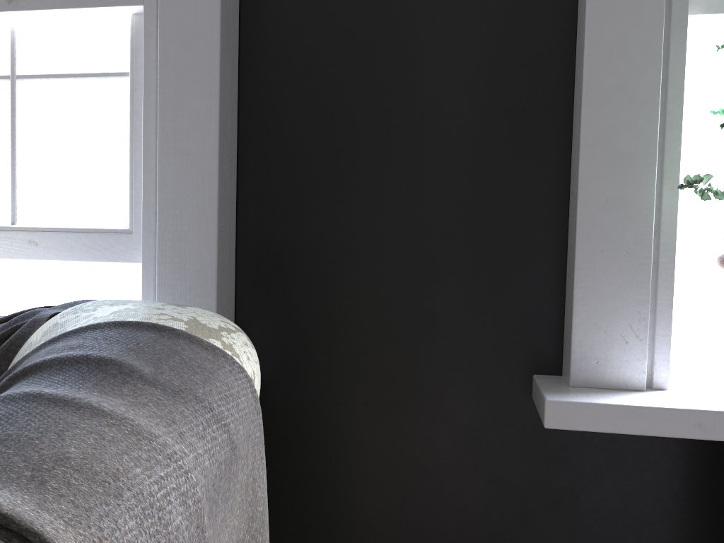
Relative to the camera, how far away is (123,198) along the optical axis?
6.11 feet

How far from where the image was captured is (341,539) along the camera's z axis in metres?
1.83

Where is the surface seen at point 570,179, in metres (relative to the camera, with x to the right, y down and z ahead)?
(0.55, -0.28, 1.65)

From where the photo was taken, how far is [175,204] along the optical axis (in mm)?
1719

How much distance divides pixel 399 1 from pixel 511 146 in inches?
19.9

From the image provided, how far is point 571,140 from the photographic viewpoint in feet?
5.45

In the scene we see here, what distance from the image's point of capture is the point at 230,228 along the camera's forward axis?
5.88 feet

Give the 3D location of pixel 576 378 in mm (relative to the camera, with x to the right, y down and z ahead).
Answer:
(532, 234, 1553)

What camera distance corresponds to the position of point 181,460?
608 millimetres

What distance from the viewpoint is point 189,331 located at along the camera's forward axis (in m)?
0.87

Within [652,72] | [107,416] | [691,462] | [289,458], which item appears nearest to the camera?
[107,416]

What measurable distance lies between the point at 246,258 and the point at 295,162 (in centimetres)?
31

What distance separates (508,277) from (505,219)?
6.2 inches

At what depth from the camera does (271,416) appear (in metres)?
1.85

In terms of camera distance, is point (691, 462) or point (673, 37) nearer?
point (673, 37)

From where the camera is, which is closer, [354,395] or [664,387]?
[664,387]

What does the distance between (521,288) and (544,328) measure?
0.41 feet

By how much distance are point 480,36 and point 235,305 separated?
3.35ft

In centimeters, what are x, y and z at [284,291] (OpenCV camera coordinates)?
(-22, 2, 182)

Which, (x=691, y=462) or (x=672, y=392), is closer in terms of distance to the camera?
(x=672, y=392)

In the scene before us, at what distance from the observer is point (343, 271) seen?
179cm

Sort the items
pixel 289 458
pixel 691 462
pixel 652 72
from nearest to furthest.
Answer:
pixel 652 72, pixel 691 462, pixel 289 458

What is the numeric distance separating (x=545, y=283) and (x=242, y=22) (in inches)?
44.6
